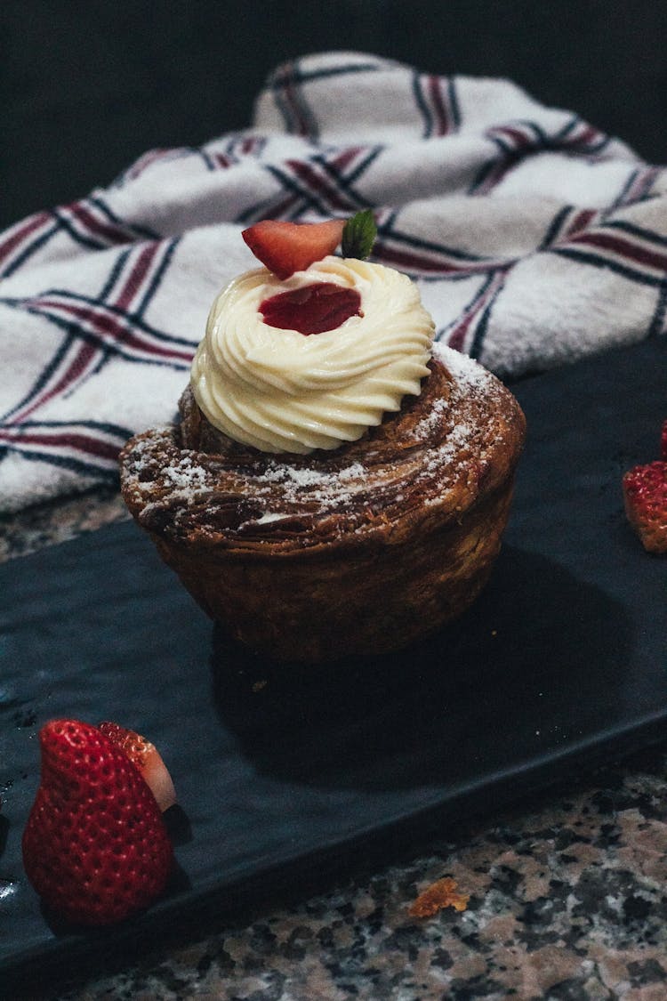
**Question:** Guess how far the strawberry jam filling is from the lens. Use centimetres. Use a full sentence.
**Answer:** From the viewpoint of this photo, the strawberry jam filling is 37.7cm away.

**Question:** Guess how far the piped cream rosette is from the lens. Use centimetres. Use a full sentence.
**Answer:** From the viewpoint of this photo, the piped cream rosette is 36.5cm away.

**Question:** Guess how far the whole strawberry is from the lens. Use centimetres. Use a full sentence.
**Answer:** From the viewpoint of this photo, the whole strawberry is 32.7cm away.

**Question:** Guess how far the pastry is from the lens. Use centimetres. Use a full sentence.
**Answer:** From the viewpoint of this photo, the pastry is 36.9cm away.

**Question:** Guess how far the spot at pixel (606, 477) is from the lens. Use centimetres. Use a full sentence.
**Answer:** From the viewpoint of this photo, the spot at pixel (606, 477) is 43.6cm away.

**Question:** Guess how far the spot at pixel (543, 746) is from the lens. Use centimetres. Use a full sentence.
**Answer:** From the viewpoint of this photo, the spot at pixel (543, 746) is 35.1cm away.

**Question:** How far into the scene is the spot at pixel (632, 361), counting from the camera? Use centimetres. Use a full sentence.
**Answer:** From the lens, the spot at pixel (632, 361) is about 48.3cm away.

